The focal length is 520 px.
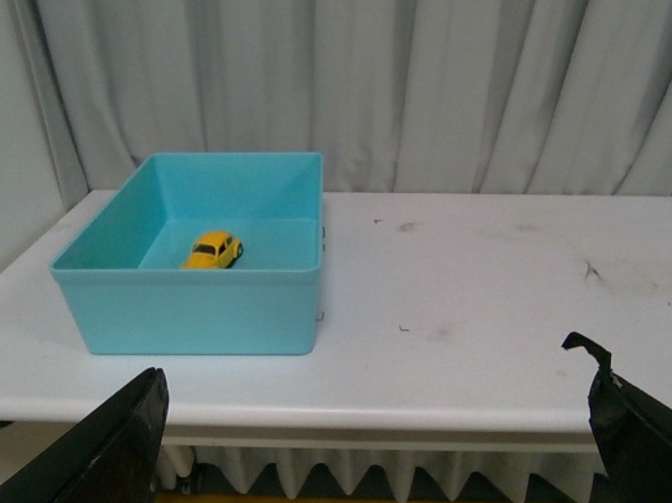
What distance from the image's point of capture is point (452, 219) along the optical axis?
77.4 centimetres

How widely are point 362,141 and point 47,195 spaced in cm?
45.4

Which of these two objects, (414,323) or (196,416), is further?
(414,323)

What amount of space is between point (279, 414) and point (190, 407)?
0.253 feet

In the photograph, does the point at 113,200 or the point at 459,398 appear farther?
the point at 113,200

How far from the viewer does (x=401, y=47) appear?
0.688 metres

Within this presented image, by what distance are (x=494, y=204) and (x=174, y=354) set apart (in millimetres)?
546

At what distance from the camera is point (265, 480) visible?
980 millimetres

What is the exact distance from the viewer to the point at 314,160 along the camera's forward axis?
69.3 cm

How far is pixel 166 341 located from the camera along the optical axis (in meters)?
0.482

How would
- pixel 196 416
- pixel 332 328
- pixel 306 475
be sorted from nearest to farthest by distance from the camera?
pixel 196 416 → pixel 332 328 → pixel 306 475

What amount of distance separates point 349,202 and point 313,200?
0.124 meters

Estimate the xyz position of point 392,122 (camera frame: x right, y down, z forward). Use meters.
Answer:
(0.078, -0.180, 0.728)

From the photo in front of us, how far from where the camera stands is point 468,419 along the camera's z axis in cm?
42.9

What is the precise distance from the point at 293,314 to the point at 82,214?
470mm

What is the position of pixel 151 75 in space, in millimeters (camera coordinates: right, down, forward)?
(-250, -237, 695)

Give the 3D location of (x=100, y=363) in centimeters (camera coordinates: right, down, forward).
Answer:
(-22.3, 10.6, 47.9)

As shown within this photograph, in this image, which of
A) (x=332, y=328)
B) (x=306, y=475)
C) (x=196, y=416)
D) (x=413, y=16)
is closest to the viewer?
(x=196, y=416)

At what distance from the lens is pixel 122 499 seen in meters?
0.082

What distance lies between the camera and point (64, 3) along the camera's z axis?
641 mm

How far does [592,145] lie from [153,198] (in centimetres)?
60.9

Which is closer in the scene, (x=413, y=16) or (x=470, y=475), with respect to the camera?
(x=413, y=16)

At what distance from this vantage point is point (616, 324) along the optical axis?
1.781 feet
